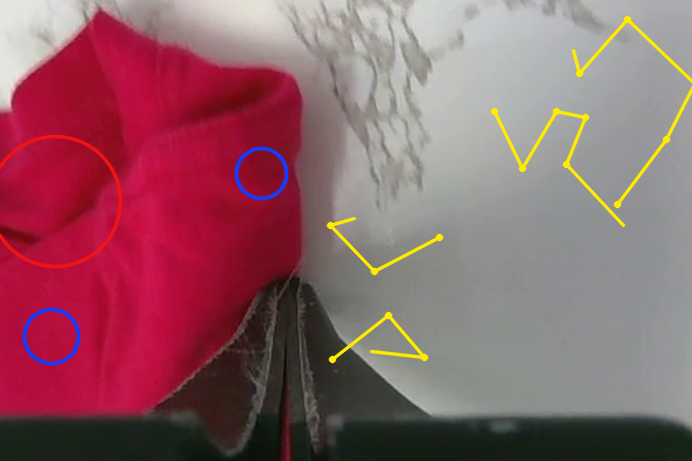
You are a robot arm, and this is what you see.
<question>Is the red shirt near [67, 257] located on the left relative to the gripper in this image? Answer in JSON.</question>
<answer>{"estimate": true}</answer>
